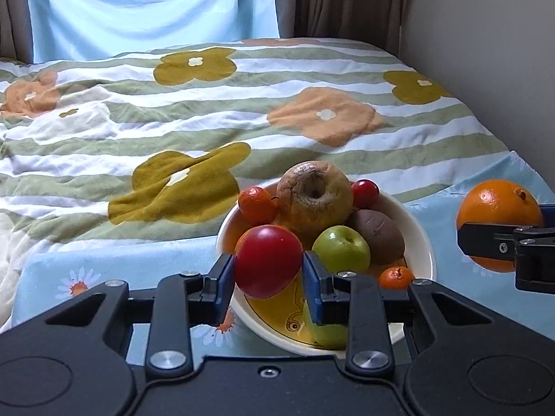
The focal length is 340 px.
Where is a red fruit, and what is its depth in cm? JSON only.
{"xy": [268, 261], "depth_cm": 13.8}
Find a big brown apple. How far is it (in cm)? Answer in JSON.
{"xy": [314, 196], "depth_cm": 30.4}
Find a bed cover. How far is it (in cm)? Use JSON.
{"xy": [136, 121], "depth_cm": 82.0}
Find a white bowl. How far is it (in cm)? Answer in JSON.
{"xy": [421, 232], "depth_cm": 30.5}
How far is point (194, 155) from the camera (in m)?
0.726
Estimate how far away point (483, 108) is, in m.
0.978
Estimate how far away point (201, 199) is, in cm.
61.1
